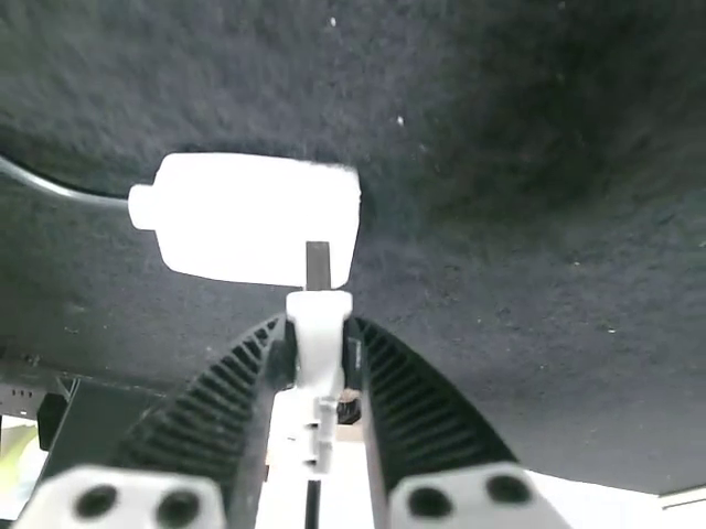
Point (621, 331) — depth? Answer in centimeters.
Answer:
17.6 centimeters.
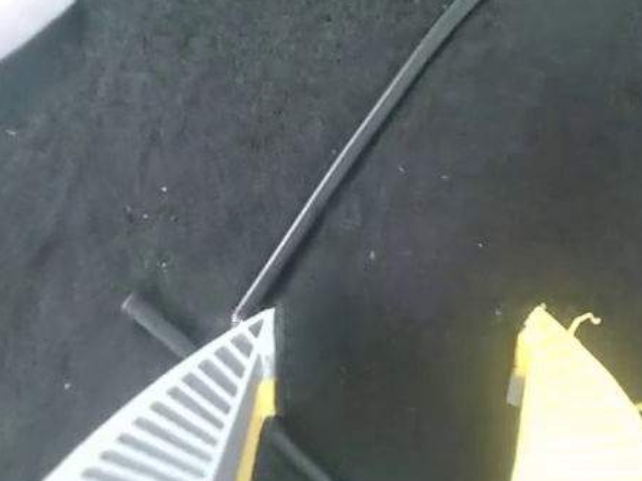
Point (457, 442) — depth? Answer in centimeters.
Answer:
16.1 centimeters.
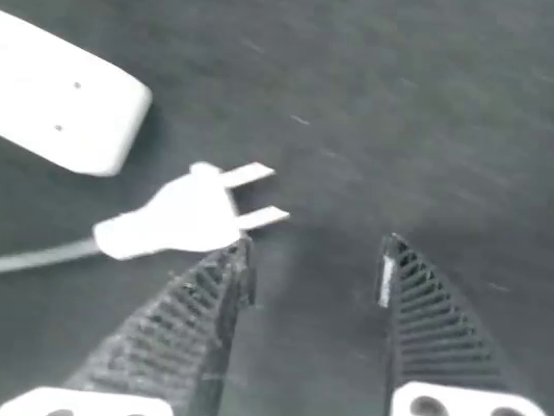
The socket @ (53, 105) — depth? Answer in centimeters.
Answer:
12.8 centimeters.
